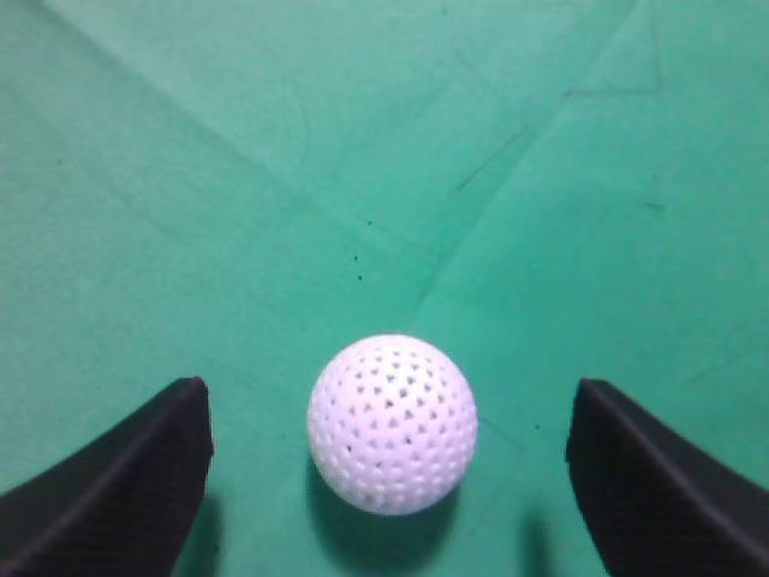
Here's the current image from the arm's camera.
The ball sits 12.4 cm from the camera.
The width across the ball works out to 3.8 cm.
